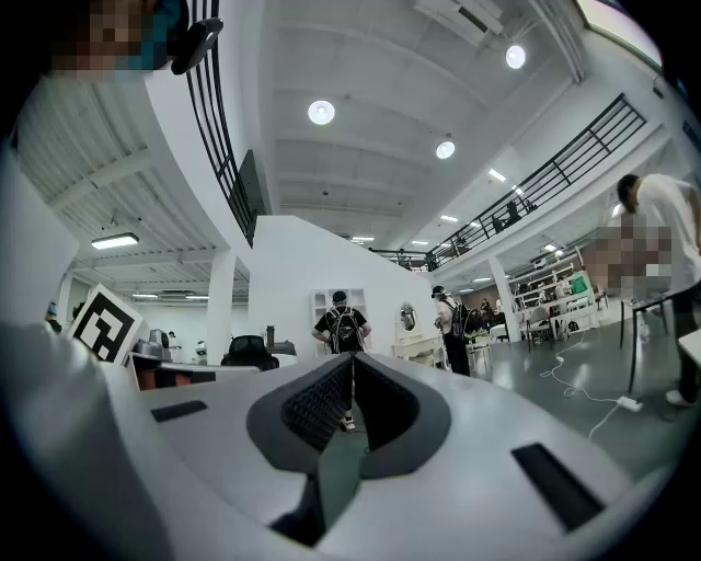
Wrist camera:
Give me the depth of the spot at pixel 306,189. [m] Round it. Maybe 5.86 m.
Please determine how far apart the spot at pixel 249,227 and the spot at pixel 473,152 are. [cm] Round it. It comes to 671 cm.
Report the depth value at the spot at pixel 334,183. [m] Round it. I'd say 5.80 m.
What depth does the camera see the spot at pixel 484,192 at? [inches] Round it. Maybe 212 in.
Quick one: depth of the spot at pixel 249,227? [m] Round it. That's 3.33 m.
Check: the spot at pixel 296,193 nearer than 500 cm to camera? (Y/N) N
